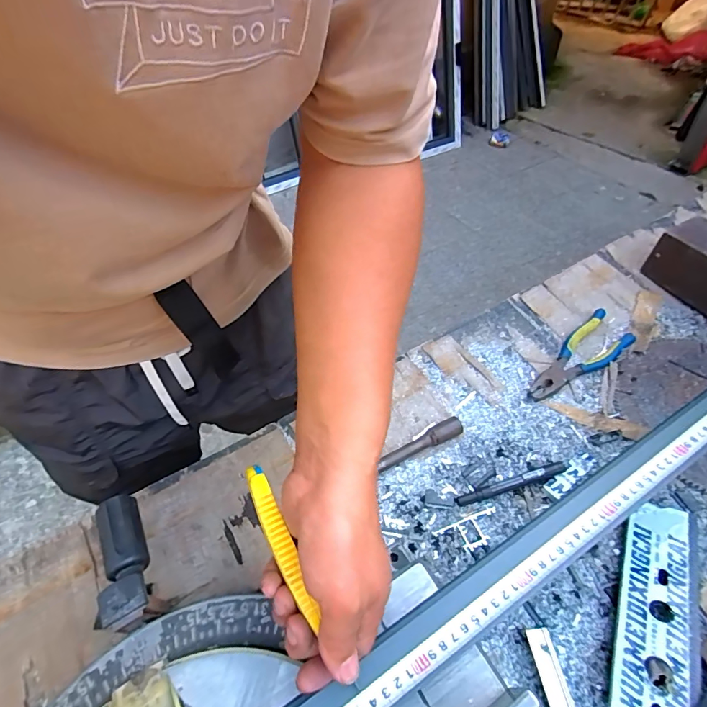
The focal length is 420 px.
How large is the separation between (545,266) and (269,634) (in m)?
1.70

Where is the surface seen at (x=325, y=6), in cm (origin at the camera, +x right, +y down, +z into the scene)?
(-1.3, -15.9, 19.3)

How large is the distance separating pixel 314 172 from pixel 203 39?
0.15 metres

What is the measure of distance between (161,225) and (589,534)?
40.2cm

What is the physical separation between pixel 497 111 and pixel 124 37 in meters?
2.77

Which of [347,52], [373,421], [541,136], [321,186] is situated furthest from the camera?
[541,136]

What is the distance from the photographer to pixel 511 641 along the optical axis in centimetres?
39.8

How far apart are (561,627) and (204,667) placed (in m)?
0.33

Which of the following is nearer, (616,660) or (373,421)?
(373,421)

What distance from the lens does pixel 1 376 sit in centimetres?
44.5

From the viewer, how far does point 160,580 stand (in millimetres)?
431

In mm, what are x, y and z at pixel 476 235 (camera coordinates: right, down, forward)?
(532, -514, 1825)

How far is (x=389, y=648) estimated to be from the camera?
31.2 centimetres

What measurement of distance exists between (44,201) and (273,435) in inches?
14.89

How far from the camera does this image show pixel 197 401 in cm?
55.4

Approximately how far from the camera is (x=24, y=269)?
238 millimetres

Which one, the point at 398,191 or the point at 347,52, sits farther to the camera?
the point at 398,191

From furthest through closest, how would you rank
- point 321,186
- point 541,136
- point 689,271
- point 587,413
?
point 541,136 > point 689,271 > point 587,413 > point 321,186

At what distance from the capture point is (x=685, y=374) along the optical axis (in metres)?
0.57

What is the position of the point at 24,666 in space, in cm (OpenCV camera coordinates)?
(-30.4, 28.9, 38.9)

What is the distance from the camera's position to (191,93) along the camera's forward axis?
0.644 ft

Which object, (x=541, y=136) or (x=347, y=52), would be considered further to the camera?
(x=541, y=136)

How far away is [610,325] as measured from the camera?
633mm
